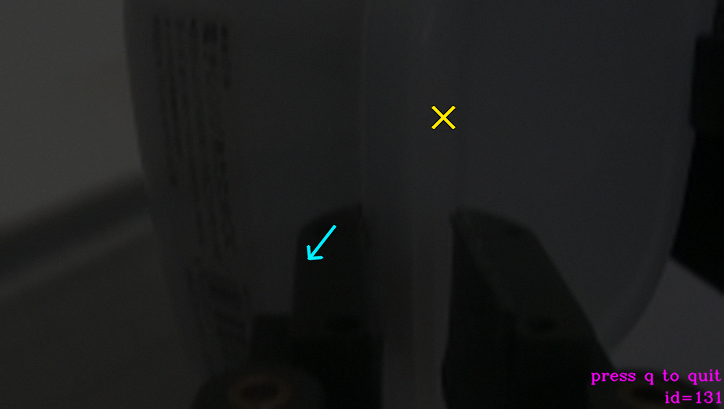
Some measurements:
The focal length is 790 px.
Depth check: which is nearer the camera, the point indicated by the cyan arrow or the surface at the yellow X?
the point indicated by the cyan arrow

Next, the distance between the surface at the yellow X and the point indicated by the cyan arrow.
0.036m

